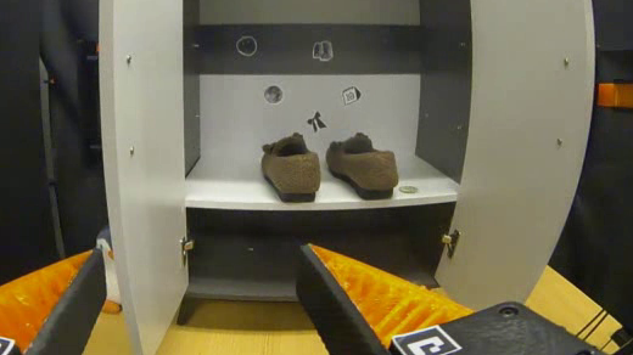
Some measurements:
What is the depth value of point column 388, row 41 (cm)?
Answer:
79.0 centimeters.
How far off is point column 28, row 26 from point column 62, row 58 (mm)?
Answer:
149 millimeters.
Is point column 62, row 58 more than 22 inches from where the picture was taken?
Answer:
Yep.
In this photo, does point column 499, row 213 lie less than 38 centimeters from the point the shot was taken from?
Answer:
Nope.
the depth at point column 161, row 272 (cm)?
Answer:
47.3 centimeters.
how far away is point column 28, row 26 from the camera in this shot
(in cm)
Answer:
75.3 centimeters.
